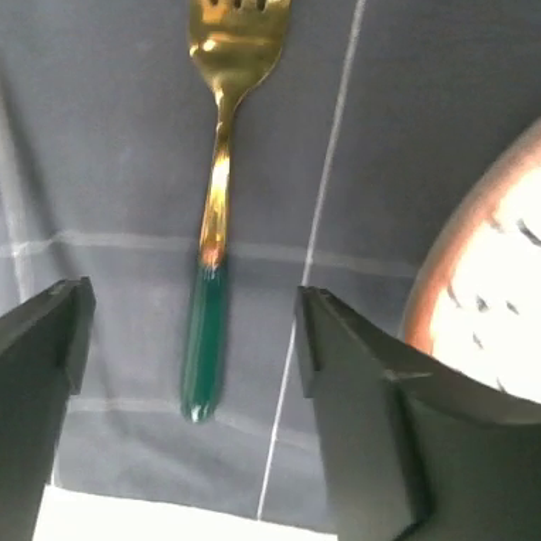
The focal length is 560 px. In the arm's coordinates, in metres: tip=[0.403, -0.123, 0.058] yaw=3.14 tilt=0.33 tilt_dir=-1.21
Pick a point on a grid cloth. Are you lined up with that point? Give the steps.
Grid cloth: pixel (453, 10)
Where the gripper would land: (206, 233)
Gap right in the image ≈ 0.060 m
Gap up in the image ≈ 0.069 m
Image right, in the arm's axes = (cos(yaw), sin(yaw)) = (cos(3.14), sin(3.14)) = (-1.000, 0.002)
Image up, in the arm's axes = (-sin(yaw), cos(yaw)) = (-0.002, -1.000)
Move = gap right · image right + gap up · image up = 0.060 · (-1.000, 0.002) + 0.069 · (-0.002, -1.000) = (-0.060, -0.069) m
Goal = tip + move = (0.403, -0.123) + (-0.060, -0.069) = (0.343, -0.192) m
Length of the move = √((-0.060)² + (-0.069)²) = 0.091 m
Lined up (within 0.02 m)? 0.091 ≥ 0.02, so no
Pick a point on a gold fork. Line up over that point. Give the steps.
Gold fork: pixel (238, 24)
Where the gripper would land: (206, 233)
Gap right in the image ≈ 0.009 m
Gap up in the image ≈ 0.064 m
Image right, in the arm's axes = (cos(yaw), sin(yaw)) = (cos(3.14), sin(3.14)) = (-1.000, 0.002)
Image up, in the arm's axes = (-sin(yaw), cos(yaw)) = (-0.002, -1.000)
Move = gap right · image right + gap up · image up = 0.009 · (-1.000, 0.002) + 0.064 · (-0.002, -1.000) = (-0.009, -0.064) m
Goal = tip + move = (0.403, -0.123) + (-0.009, -0.064) = (0.394, -0.187) m
Length of the move = √((-0.009)² + (-0.064)²) = 0.065 m
Lined up before moving (within 0.02 m)? 0.065 ≥ 0.02, so no
